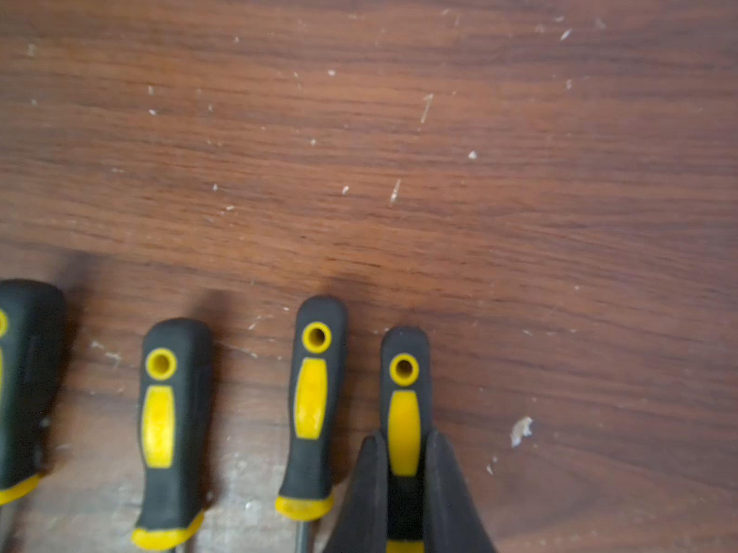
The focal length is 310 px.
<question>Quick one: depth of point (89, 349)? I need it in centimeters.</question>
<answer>10.9 cm</answer>
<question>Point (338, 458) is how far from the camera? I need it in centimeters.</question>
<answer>10.4 cm</answer>
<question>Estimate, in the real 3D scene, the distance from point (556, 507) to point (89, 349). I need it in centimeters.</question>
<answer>16.5 cm</answer>
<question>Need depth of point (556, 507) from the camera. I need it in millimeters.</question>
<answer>102 mm</answer>
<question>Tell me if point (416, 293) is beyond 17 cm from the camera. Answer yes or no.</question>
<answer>no</answer>
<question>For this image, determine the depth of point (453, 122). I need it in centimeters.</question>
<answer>11.6 cm</answer>
